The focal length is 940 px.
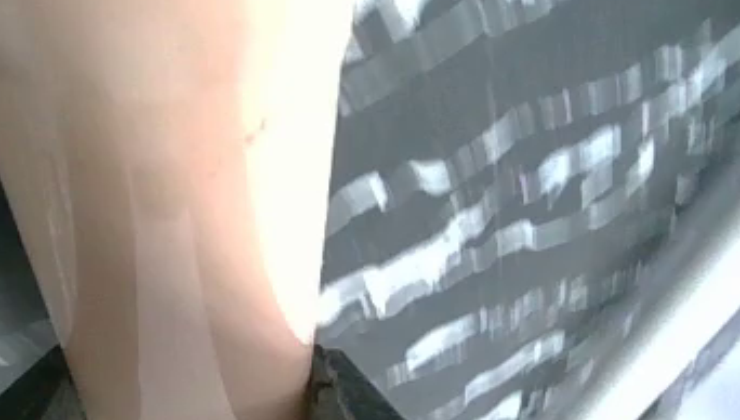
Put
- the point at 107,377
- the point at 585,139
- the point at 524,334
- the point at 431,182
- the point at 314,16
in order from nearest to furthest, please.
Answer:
1. the point at 314,16
2. the point at 107,377
3. the point at 431,182
4. the point at 585,139
5. the point at 524,334

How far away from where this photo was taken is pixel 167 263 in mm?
94

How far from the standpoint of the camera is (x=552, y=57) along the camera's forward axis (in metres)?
0.200

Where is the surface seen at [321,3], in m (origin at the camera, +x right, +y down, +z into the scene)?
(-0.004, -0.017, 0.077)

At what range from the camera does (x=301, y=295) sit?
0.113m

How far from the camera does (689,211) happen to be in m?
0.348

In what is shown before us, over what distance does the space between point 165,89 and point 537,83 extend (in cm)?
13.9

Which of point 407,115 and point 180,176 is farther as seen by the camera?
point 407,115

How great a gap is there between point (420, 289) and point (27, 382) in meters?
0.144

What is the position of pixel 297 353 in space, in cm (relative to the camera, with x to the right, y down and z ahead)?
(-1.0, 1.9, 12.2)

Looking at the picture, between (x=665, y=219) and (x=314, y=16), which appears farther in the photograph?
(x=665, y=219)

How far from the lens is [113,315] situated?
10.2cm

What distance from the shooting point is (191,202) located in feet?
0.286

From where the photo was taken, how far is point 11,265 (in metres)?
0.138

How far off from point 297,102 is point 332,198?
0.100m

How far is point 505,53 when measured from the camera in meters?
0.186

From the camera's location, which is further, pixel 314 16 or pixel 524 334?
pixel 524 334

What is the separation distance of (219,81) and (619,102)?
17.8 cm

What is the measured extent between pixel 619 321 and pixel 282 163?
1.077ft

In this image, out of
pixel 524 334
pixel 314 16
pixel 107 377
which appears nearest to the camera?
pixel 314 16

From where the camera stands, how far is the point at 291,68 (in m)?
0.080

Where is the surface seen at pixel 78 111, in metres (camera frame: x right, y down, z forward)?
(-0.024, -0.008, 0.076)

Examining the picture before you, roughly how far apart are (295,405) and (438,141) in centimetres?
7.8
